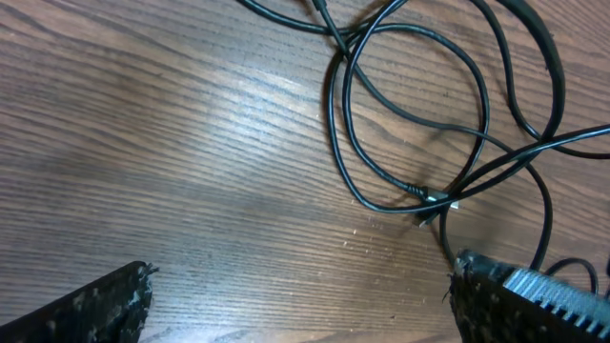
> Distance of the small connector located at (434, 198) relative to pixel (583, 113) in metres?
0.186m.
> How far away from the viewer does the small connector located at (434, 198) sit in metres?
0.241m.
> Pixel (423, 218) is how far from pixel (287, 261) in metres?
0.113m.
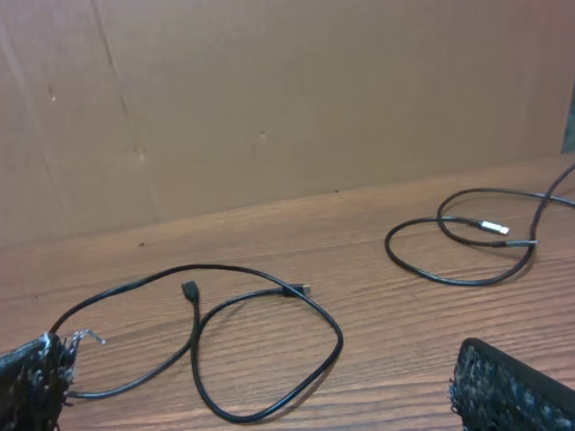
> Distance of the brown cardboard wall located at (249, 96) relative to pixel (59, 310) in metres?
0.381m.
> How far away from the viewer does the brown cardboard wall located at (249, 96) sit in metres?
0.570m.
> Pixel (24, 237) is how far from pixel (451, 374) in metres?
0.667m.
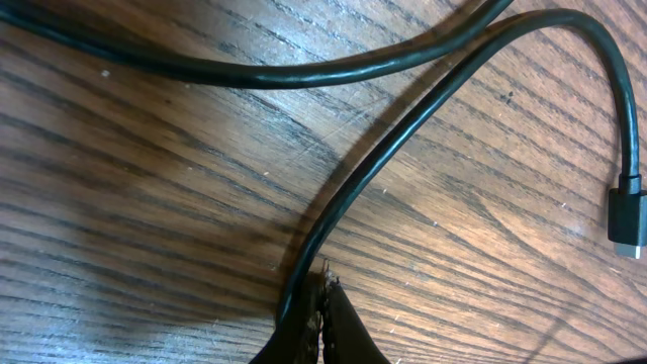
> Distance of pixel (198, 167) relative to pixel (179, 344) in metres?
0.049m.
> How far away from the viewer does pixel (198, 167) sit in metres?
0.074m.
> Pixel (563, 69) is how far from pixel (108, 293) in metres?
0.145m.
